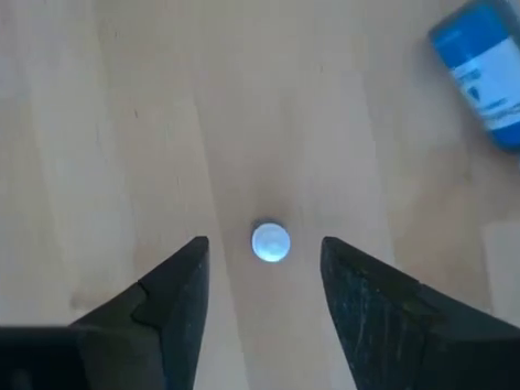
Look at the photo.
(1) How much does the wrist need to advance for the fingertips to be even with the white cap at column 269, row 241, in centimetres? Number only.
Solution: 5.4
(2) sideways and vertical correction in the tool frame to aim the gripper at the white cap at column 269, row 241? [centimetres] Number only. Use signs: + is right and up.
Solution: [1.0, -2.2]
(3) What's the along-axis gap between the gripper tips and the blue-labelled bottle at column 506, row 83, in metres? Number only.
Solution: 0.075
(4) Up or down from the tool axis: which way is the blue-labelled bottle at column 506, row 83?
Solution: up
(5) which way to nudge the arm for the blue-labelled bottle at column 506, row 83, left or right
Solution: right
